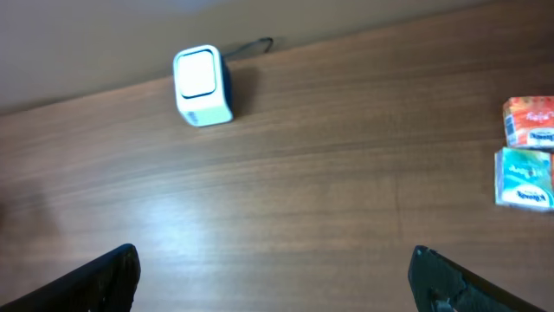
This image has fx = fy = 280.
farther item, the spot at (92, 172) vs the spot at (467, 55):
the spot at (92, 172)
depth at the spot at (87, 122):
64cm
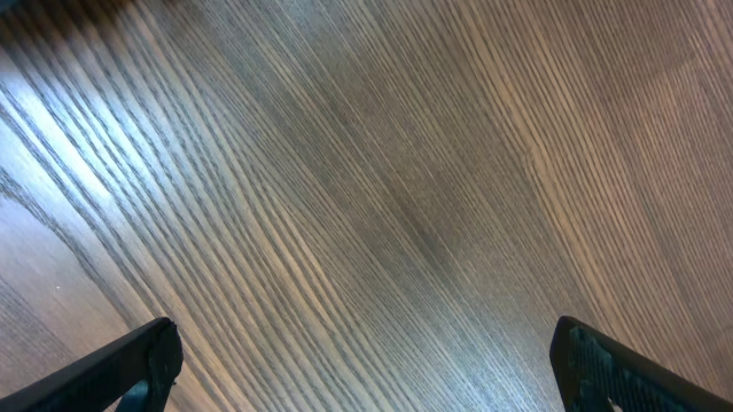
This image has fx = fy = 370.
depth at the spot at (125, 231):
20cm
